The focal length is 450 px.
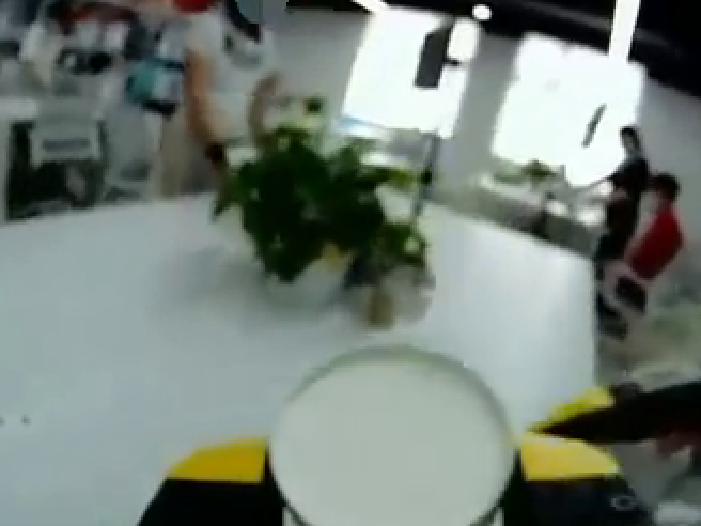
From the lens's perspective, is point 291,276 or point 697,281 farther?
point 697,281

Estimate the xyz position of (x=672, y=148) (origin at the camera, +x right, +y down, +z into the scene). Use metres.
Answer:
(3.666, -1.285, 4.144)

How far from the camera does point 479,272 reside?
127.0 cm

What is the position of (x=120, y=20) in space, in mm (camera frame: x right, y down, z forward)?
(-2614, -2650, 4080)

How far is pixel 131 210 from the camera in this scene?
1080 mm

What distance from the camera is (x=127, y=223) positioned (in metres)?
1.00

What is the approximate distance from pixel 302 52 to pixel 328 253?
611.1 cm

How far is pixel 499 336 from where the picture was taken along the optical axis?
90.6 cm

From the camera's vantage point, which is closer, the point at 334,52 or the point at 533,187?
the point at 533,187

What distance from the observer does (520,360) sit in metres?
0.82

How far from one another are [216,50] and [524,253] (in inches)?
51.51

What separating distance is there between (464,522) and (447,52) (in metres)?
2.15

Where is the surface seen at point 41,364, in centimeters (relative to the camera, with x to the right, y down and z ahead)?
(-41.0, 13.7, 49.1)

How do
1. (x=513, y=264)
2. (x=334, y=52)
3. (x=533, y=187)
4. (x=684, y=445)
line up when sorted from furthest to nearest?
1. (x=334, y=52)
2. (x=533, y=187)
3. (x=513, y=264)
4. (x=684, y=445)

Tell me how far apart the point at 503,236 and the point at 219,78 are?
4.077 feet

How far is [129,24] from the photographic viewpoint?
416.3 centimetres

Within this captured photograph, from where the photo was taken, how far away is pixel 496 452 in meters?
0.09

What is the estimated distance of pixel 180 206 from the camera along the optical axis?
3.975 feet

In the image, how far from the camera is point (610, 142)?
4502 millimetres

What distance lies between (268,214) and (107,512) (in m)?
0.54

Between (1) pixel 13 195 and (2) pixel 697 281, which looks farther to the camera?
(2) pixel 697 281

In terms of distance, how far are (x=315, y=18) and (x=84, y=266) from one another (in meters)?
6.25

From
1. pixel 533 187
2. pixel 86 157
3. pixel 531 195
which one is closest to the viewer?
pixel 86 157
